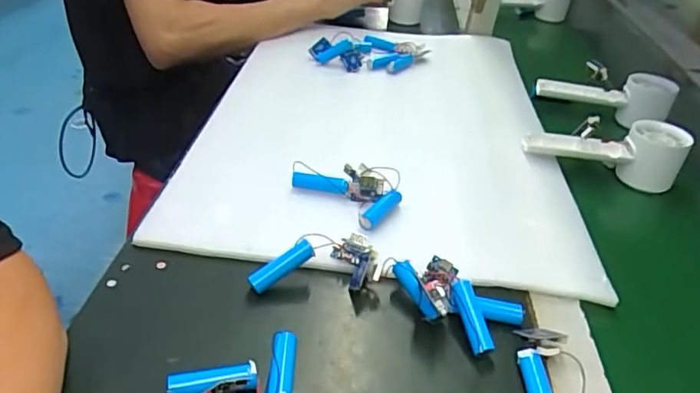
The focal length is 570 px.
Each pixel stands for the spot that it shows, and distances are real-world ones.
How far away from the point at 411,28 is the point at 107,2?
0.464 metres

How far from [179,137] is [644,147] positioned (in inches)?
30.46

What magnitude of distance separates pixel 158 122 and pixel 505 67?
60.7 centimetres

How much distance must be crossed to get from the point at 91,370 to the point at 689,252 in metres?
0.583

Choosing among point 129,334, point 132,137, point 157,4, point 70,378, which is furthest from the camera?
point 132,137

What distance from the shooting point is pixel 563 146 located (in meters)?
0.599

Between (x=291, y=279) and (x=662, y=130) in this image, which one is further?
(x=662, y=130)

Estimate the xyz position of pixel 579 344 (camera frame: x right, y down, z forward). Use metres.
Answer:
(0.152, 0.097, 0.378)

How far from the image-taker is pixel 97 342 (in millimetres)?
361

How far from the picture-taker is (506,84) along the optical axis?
2.518 feet

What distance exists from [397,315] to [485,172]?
0.414 m

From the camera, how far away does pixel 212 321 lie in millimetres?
391

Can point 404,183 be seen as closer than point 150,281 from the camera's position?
No

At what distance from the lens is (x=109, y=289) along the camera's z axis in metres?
0.401

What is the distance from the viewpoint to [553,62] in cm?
119.5

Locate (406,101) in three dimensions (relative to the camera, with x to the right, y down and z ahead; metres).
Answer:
(0.076, -0.128, 0.776)

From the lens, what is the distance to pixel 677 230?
0.610 meters

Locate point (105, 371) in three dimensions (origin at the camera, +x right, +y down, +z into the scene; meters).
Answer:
(-0.148, 0.105, 0.346)

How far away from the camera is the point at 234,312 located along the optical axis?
1.315ft

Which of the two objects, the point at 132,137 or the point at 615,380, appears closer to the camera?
the point at 615,380

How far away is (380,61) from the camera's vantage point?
29.70 inches

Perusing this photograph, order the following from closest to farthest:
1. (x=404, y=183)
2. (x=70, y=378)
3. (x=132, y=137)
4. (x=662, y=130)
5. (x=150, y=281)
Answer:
(x=70, y=378)
(x=150, y=281)
(x=662, y=130)
(x=404, y=183)
(x=132, y=137)

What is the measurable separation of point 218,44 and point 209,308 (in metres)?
0.446
